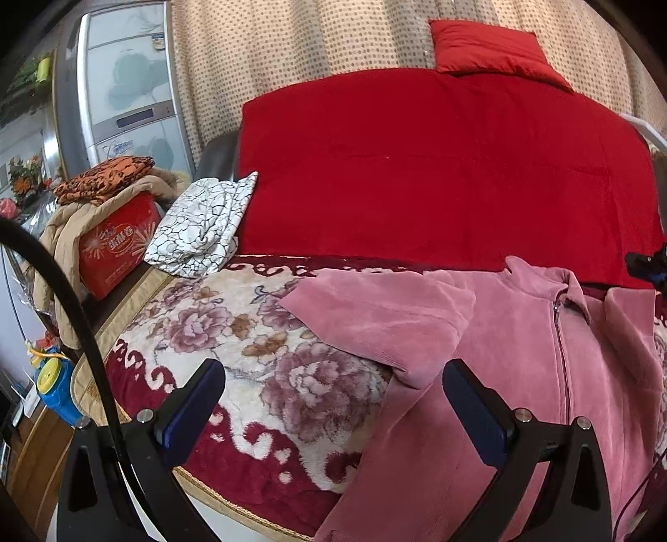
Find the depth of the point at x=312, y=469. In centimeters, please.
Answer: 21.0 cm.
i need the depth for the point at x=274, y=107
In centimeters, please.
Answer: 68.1 cm.
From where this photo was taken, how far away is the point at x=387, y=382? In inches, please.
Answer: 10.9 in.
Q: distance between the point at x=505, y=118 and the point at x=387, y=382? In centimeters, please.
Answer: 67.9 cm.
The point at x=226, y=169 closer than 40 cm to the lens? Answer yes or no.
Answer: No.
